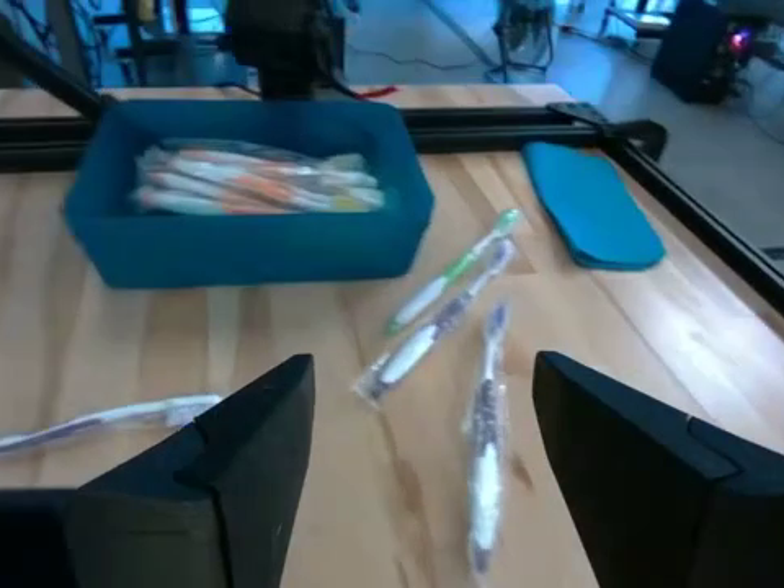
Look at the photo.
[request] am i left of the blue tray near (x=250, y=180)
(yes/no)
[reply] No.
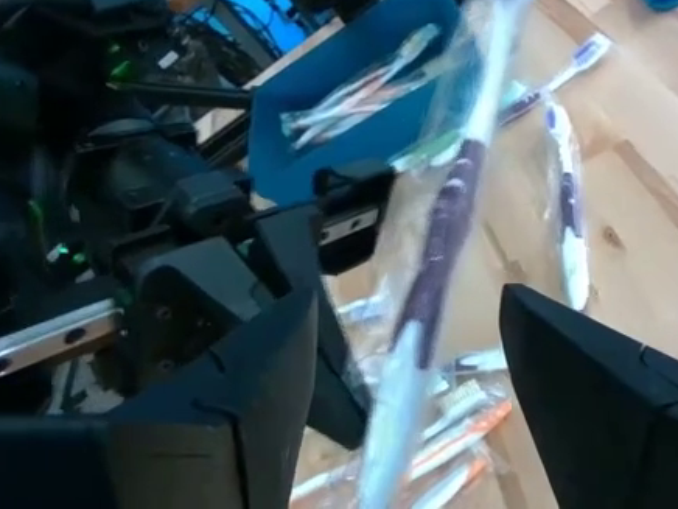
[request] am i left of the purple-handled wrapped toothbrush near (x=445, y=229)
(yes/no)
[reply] Yes.
